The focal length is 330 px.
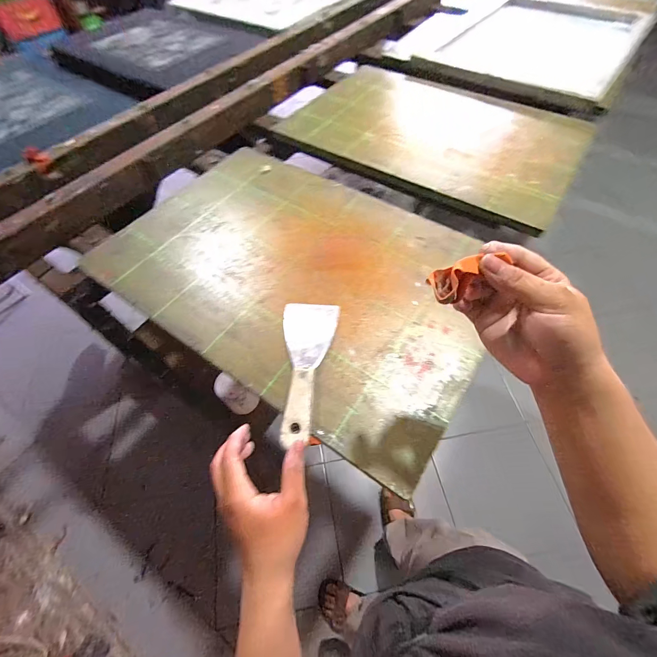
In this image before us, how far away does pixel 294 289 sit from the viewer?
0.48 meters

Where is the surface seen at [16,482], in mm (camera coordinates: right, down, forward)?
(-1092, 540, 1141)

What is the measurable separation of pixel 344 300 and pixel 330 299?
19 millimetres

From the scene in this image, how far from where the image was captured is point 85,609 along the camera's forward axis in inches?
39.55

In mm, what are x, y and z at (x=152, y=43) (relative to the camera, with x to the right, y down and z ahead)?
(-518, -837, 959)

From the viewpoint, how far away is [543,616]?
259 mm

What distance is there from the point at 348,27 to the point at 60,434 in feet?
5.77

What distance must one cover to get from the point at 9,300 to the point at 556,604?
2224mm

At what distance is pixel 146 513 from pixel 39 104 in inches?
48.48

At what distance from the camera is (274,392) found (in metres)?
0.39

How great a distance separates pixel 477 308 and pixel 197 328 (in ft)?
1.16

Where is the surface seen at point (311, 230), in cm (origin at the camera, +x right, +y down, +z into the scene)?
(-2.9, -16.1, 53.9)

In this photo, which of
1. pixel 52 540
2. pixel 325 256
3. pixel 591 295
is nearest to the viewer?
pixel 325 256

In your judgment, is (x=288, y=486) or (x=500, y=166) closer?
(x=288, y=486)

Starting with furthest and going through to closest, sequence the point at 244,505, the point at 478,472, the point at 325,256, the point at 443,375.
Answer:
the point at 478,472, the point at 325,256, the point at 443,375, the point at 244,505

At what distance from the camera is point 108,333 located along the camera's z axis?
781mm

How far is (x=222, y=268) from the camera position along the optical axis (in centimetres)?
50.4

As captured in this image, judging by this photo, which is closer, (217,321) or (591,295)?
(217,321)

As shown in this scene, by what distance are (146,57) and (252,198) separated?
2.369 ft

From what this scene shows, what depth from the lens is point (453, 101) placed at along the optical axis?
2.496 ft

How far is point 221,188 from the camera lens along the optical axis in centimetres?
60.0

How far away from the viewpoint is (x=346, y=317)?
0.45 meters

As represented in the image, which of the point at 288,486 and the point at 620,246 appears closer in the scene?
the point at 288,486
